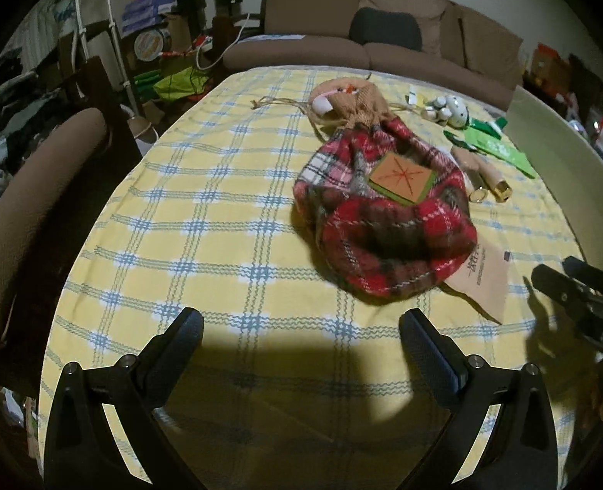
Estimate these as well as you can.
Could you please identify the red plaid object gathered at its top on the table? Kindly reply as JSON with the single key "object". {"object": "fabric drawstring bag"}
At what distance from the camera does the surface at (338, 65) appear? About 73.8 cm
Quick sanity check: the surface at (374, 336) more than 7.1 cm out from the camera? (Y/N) Y
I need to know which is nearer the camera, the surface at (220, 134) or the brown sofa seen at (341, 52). The surface at (220, 134)
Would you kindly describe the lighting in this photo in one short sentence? The light is dim and uneven, with shadows across the near part of the table and dark areas at the sides.
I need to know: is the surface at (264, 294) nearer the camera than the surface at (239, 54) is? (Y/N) Y
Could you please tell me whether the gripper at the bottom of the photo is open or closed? It is open.
